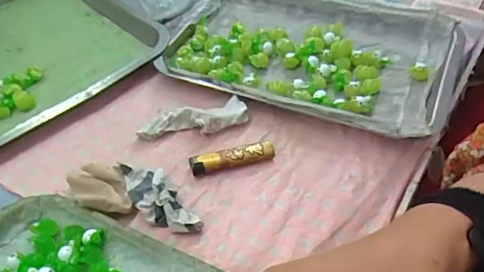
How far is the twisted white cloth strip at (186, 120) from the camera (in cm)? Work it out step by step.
Edges: (136, 133), (247, 108)
Physical span ~ 11.5 cm
Span in pixels = sqrt((247 - 136)**2 + (133 - 108)**2) = 114 px
Focal length ~ 460 px
Distance from the camera = focal length * physical span / span in pixels = 460 * 11.5 / 114 = 46.4 cm
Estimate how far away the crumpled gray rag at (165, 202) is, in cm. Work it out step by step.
Edges: (118, 164), (201, 230)
Physical span ~ 9.2 cm
Span in pixels = sqrt((201 - 118)**2 + (230 - 164)**2) = 106 px
Distance from the camera = focal length * physical span / span in pixels = 460 * 9.2 / 106 = 39.9 cm
